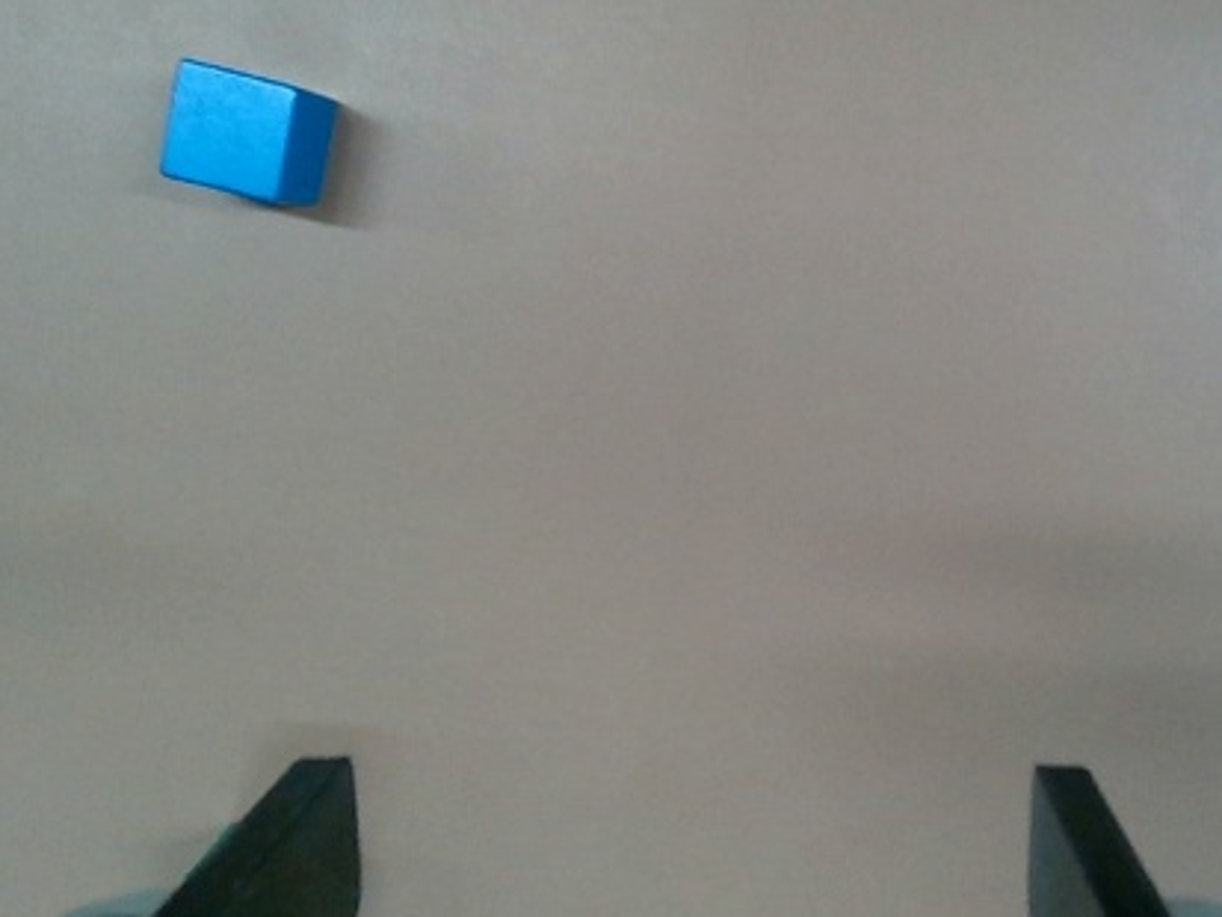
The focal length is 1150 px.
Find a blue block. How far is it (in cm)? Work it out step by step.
Position in the image: (247, 134)
Edges: (234, 191), (262, 79)
Size in pixels = sqrt((262 - 234)^2 + (191 - 79)^2) = 115 px
Physical size: about 4.7 cm
Depth = focal length * physical size / size in pixels = 1150 * 4.7 / 115 = 47.0 cm
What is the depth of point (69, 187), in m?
0.51
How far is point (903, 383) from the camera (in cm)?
54.6
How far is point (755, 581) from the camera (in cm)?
55.4
